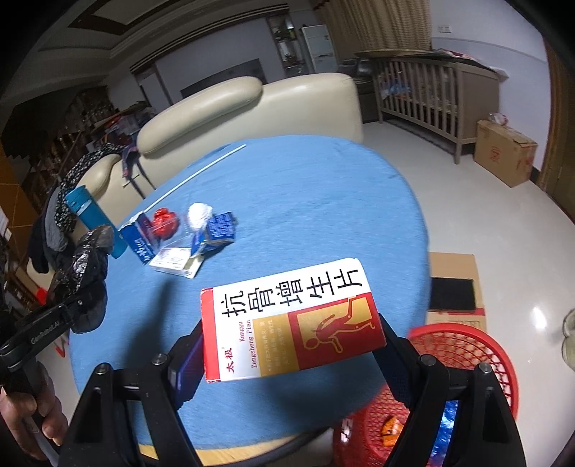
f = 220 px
> Depth estimate for the flat white box seen at (176, 262), please. Use meters. Reply in plain English.
The flat white box seen at (176, 262) has a depth from the camera of 0.325 metres.
> Do you see a white paper wad anywhere?
Yes
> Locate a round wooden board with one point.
The camera can't see the round wooden board from here.
> Point to a cardboard sheet, then give the depth in meters.
(455, 264), 0.382 metres
> Check whether the camera can see a blue packet.
Yes
> Pixel (454, 220) — depth (meters)? Reply in plain English.
The distance between the lens and pixel (454, 220) is 0.988 metres.
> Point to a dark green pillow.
The camera can't see the dark green pillow from here.
